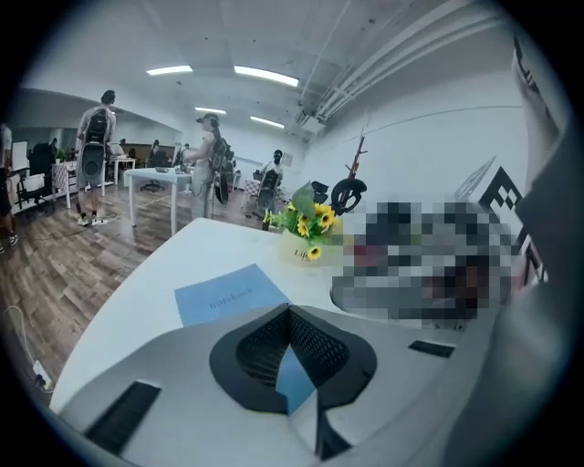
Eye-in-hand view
The spot at pixel (305,112) has a depth from the camera of 300cm.
The spot at pixel (361,144) has a depth from the camera of 123cm.
The spot at pixel (354,129) has a depth from the camera of 207cm.
